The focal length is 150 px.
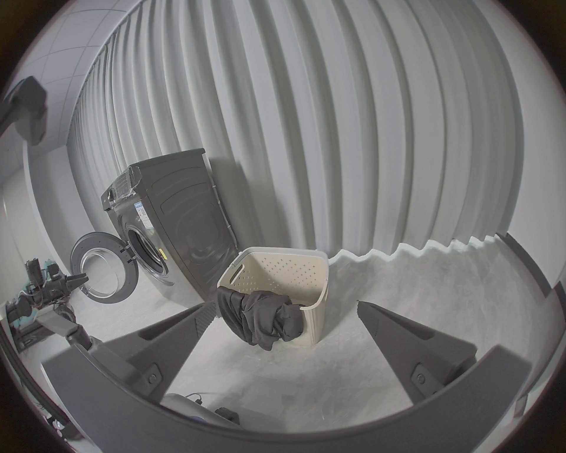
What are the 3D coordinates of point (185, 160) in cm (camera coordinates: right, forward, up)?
(-44.2, 59.2, 29.9)

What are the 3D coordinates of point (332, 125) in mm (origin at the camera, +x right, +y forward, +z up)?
(242, 649, 490)

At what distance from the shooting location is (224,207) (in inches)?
36.96

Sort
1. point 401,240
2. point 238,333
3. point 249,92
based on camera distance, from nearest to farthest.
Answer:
1. point 238,333
2. point 249,92
3. point 401,240

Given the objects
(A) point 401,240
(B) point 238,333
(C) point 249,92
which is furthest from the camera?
(A) point 401,240

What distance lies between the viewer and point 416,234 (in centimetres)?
79.3

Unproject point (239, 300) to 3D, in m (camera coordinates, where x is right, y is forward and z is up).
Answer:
(-0.141, 0.457, -0.241)

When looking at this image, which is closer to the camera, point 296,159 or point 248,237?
point 296,159

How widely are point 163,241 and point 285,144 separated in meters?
0.690

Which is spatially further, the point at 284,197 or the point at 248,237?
the point at 248,237

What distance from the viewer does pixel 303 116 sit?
657 millimetres

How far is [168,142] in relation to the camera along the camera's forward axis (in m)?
0.844

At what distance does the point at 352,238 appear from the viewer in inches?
36.18

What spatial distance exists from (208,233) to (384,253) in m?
1.073

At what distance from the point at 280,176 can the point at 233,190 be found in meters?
0.324

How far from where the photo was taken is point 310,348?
54.3 centimetres

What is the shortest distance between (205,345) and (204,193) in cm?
78.3

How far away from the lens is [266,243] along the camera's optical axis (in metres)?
1.044

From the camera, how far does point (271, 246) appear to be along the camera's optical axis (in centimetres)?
106.8

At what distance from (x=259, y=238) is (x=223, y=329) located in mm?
604

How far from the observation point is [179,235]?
55.9 centimetres

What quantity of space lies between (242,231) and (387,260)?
0.999 meters

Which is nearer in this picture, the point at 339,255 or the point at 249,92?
the point at 249,92
